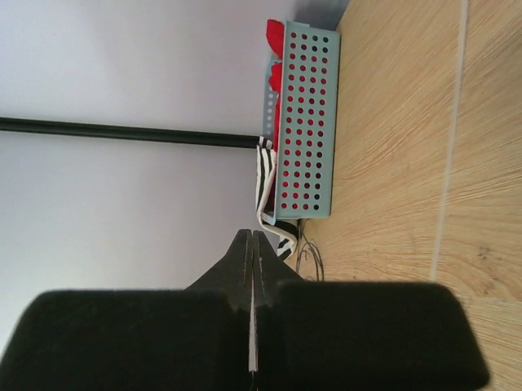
object width the basket at <311, 61>: 8.0 cm.
the basket at <311, 61> maximum length: 26.5 cm.
foreground pick, the pale straight strip at <461, 50> vs the basket at <311, 61>: The pale straight strip.
the basket at <311, 61> distance from the pale straight strip at <461, 50>: 25.4 cm.
